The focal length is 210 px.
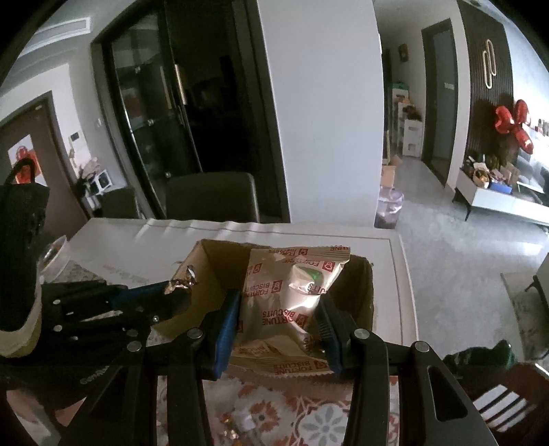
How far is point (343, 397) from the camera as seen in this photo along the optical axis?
22.6 cm

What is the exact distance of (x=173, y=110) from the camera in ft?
4.04

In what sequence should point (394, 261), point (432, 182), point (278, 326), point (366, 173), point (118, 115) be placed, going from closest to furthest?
point (278, 326), point (394, 261), point (366, 173), point (118, 115), point (432, 182)

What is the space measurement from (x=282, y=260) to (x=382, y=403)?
0.288ft

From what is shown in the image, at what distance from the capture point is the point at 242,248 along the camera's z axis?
0.907 ft

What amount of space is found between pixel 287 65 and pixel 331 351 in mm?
1206

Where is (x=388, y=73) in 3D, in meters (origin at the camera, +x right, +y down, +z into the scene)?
(1.975, -2.908, 2.550)

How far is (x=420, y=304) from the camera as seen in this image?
1024 mm

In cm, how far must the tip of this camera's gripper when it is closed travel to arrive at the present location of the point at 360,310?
16.2

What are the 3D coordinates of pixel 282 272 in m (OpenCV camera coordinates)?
(0.003, 0.019, 0.109)

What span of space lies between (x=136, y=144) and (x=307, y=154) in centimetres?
152.2

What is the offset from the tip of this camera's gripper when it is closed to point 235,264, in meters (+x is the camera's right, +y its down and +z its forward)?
(-0.062, 0.005, 0.172)

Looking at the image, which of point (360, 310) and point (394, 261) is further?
point (394, 261)

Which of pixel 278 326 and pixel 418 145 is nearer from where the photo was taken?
pixel 278 326

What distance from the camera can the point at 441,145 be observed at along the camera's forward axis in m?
1.95

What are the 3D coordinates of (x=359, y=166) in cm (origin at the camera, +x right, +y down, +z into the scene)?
(48.2, -41.3, 114.2)

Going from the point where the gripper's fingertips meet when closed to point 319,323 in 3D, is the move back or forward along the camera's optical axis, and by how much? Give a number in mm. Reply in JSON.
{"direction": "back", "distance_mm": 38}

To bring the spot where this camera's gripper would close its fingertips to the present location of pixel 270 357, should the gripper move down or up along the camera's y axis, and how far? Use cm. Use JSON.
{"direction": "down", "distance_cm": 2.4}

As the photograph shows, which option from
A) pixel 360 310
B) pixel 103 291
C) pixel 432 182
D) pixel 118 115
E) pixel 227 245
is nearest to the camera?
pixel 103 291

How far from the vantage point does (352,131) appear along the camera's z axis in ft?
3.32

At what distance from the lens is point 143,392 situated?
44 millimetres

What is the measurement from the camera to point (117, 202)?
2.487 feet

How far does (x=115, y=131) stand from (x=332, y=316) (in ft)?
7.19

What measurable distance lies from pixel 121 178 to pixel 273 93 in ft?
5.51

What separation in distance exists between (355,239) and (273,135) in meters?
0.91

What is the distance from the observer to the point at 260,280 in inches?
4.43

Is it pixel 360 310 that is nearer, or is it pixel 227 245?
pixel 360 310
